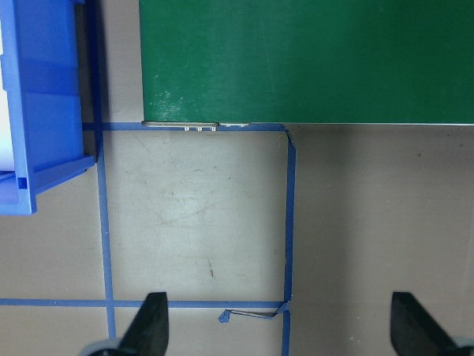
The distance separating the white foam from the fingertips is 43.2 centimetres.
